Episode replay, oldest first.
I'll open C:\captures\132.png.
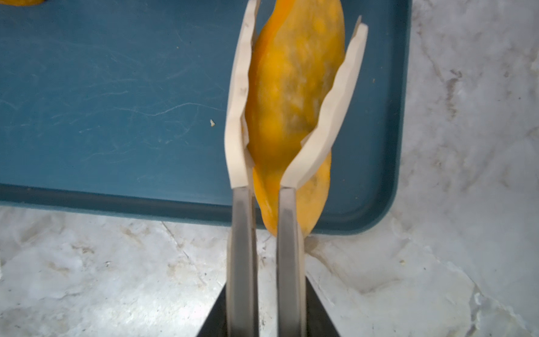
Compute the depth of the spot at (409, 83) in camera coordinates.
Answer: 155 millimetres
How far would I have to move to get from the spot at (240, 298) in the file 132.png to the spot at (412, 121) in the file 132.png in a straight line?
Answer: 163 millimetres
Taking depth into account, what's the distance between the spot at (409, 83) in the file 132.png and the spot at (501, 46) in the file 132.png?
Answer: 77 millimetres
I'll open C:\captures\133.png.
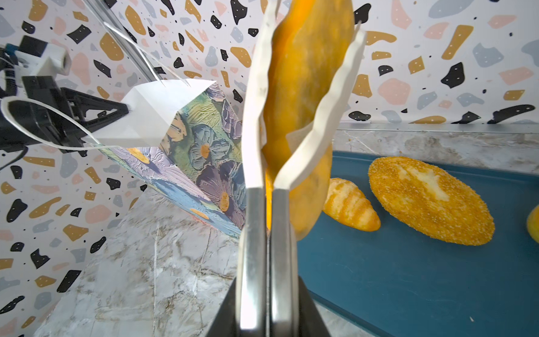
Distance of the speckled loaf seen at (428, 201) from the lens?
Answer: 275 millimetres
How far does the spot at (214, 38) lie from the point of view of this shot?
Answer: 503 millimetres
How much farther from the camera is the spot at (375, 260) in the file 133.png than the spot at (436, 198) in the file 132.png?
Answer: 151 millimetres
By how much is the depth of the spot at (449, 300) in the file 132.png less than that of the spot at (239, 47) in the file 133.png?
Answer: 344 millimetres
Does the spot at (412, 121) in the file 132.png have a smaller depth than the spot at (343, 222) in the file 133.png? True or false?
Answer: True
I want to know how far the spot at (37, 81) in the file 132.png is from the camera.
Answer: 136 millimetres
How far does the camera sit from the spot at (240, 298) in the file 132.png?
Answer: 63 millimetres
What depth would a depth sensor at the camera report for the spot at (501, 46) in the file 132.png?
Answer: 158 millimetres
